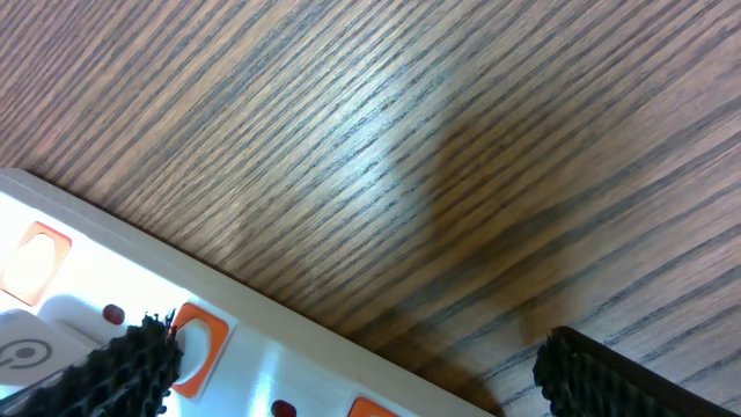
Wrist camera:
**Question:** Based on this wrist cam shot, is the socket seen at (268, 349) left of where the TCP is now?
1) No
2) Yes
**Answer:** 2

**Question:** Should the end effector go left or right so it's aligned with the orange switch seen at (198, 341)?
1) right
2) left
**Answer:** 2

